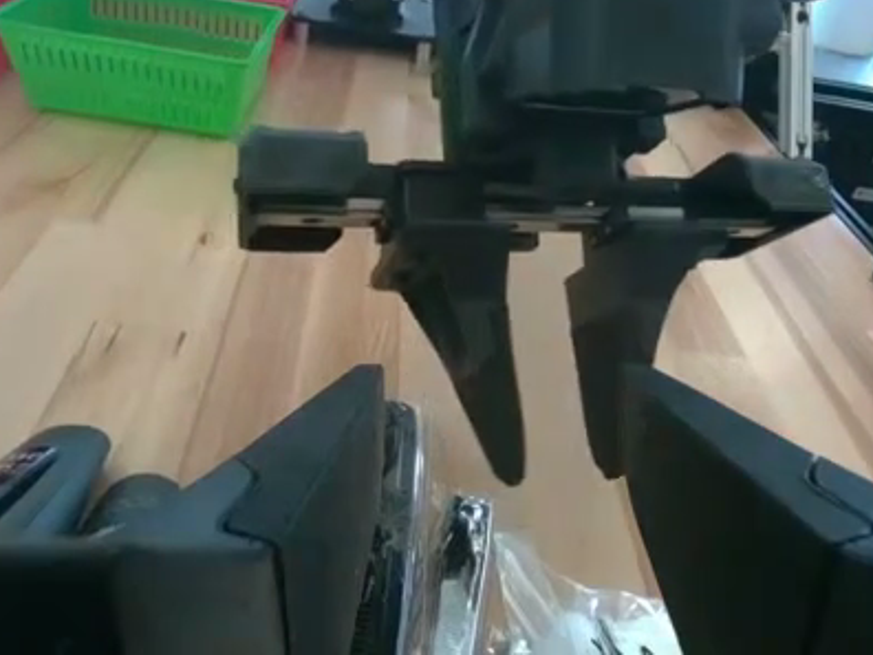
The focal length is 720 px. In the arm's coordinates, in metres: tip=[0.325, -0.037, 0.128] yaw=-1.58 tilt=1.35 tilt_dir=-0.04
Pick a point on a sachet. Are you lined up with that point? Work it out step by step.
Sachet: pixel (567, 620)
Where the gripper would land, going straight down: below the image
Error right in the image ≈ 0.052 m
Error up in the image ≈ 0.049 m
Image right, in the arm's axes = (cos(yaw), sin(yaw)) = (cos(-1.58), sin(-1.58)) = (-0.009, -1.000)
Image up, in the arm's axes = (-sin(yaw), cos(yaw)) = (1.000, -0.009)
Move = error right × image right + error up × image up = 0.052 × (-0.009, -1.000) + 0.049 × (1.000, -0.009) = (0.049, -0.052) m
Target = tip + move = (0.325, -0.037) + (0.049, -0.052) = (0.374, -0.089) m
Length of the move = √(0.049² + (-0.052)²) = 0.071 m
Lined up (within 0.02 m)? 0.071 ≥ 0.02, so no
